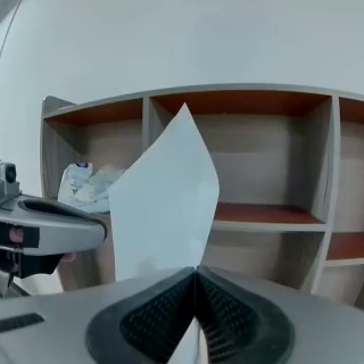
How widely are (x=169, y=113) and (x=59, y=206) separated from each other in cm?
27.2

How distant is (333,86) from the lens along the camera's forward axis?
0.928 ft

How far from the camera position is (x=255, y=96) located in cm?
25.2

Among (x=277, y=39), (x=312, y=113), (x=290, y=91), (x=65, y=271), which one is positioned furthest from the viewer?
(x=65, y=271)

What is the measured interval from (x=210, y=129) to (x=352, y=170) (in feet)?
1.16

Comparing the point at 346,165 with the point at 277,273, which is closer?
the point at 346,165

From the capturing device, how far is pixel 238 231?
0.38 meters

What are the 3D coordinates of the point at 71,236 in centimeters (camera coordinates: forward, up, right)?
(14.1, -4.8, -10.2)

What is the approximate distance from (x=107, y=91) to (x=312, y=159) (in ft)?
1.81

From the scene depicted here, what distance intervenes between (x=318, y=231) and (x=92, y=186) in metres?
0.42

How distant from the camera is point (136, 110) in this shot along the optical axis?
14.14 inches

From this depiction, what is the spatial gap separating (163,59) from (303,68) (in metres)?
0.35

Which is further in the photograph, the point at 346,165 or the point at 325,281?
the point at 325,281

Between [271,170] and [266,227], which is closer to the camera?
[266,227]

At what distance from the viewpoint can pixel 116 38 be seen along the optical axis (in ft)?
1.43

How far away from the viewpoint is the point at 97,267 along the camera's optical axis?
538mm

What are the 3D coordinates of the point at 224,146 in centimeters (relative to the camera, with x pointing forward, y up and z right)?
(37.8, 8.2, 9.6)

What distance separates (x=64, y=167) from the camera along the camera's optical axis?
442 millimetres

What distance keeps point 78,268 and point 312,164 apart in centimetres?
69.9

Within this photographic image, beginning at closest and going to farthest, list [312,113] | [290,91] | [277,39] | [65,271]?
[290,91], [312,113], [277,39], [65,271]

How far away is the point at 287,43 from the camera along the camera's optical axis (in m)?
0.30

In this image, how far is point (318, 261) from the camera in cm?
22.4

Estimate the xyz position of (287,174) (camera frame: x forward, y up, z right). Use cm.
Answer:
(34.1, 1.7, 23.3)
